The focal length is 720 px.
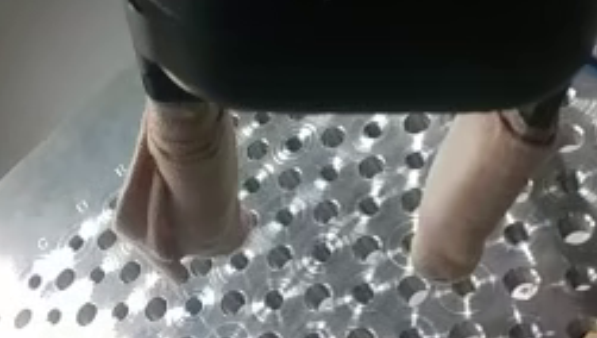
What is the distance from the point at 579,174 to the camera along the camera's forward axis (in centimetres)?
19.5

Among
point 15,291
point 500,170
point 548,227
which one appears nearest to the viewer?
point 500,170

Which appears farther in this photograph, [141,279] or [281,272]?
[141,279]

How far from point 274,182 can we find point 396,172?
1.65 inches

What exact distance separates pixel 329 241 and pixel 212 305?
4.2 centimetres

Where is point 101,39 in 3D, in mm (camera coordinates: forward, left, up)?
(1565, 426, 280)

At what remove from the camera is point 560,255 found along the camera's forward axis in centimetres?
18.5

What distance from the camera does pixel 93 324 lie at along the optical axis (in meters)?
0.239

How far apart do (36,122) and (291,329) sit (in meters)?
1.401

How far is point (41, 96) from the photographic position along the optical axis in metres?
1.535

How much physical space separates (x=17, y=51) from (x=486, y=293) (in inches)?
65.85

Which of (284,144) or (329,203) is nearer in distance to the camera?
(329,203)

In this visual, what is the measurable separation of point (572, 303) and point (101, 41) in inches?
58.94

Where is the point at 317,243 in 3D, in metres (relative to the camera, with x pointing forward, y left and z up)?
(0.218, -0.006, -0.023)

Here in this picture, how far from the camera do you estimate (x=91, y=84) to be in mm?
1489

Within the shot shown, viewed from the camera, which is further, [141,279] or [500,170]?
[141,279]

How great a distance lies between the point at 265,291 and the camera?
217mm

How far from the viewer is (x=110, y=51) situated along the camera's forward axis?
152.5 centimetres

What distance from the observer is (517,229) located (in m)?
0.194

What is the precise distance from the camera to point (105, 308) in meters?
0.240

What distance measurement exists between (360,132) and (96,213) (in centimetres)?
10.4

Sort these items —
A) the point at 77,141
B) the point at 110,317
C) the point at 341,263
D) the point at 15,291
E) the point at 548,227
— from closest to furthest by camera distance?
1. the point at 548,227
2. the point at 341,263
3. the point at 110,317
4. the point at 15,291
5. the point at 77,141

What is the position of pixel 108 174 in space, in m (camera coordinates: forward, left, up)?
(0.276, 0.073, -0.002)
